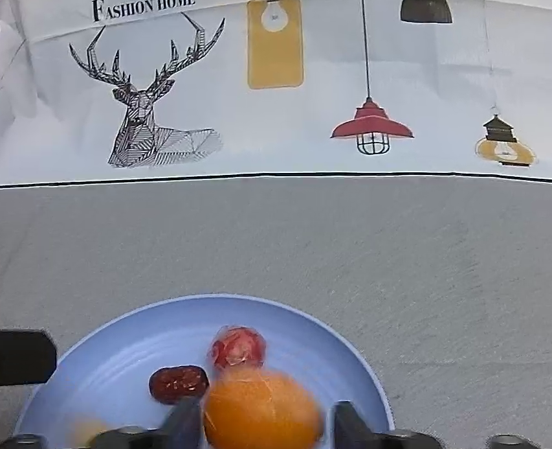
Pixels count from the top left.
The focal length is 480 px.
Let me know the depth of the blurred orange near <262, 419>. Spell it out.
twelve centimetres

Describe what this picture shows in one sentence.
A gripper is over a light blue plate holding an orange fruit and a few smaller items, on a grey surface with a printed border of a deer and hanging lamps behind it.

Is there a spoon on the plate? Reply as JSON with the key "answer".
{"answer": "no"}

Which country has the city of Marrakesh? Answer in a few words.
Morocco, in North Africa

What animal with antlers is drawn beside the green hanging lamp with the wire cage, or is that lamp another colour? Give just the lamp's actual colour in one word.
Red

